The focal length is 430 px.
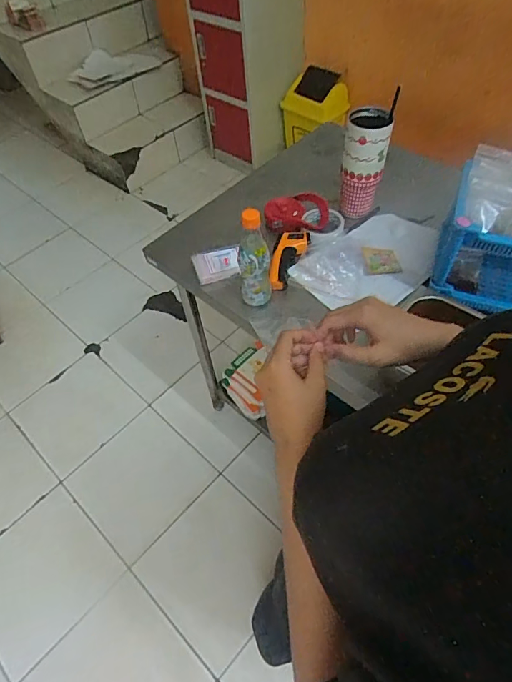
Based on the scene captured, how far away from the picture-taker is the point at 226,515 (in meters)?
1.42

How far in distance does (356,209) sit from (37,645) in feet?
4.95

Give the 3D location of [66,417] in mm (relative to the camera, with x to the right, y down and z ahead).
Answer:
(-773, 314, 1740)

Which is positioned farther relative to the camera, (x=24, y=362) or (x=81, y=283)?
(x=81, y=283)

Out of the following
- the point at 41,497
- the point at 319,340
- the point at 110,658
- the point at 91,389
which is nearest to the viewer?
the point at 319,340

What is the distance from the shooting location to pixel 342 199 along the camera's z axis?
0.98 m

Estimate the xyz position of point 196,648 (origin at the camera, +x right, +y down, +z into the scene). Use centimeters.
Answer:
(-17.2, 88.5, 122.3)

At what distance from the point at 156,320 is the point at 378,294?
1.28 m

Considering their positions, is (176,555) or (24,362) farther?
(24,362)

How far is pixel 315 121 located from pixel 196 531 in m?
2.12

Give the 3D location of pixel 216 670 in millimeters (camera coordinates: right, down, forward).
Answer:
(-112, 925, 1196)

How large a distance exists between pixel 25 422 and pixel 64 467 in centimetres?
25.6

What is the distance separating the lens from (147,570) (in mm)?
1344

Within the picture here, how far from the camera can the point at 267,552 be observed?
1.36 m

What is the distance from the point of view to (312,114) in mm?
2272

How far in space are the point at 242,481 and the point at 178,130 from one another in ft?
7.09

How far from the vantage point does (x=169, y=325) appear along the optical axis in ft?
6.35

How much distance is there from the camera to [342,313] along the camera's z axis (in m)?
0.47

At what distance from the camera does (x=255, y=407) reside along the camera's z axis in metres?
1.42

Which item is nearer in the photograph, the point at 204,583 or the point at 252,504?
the point at 204,583

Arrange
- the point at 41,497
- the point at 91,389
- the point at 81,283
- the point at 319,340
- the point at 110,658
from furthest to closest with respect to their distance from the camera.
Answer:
the point at 81,283, the point at 91,389, the point at 41,497, the point at 110,658, the point at 319,340

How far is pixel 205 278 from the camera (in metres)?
0.90

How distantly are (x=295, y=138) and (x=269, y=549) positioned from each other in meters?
2.02
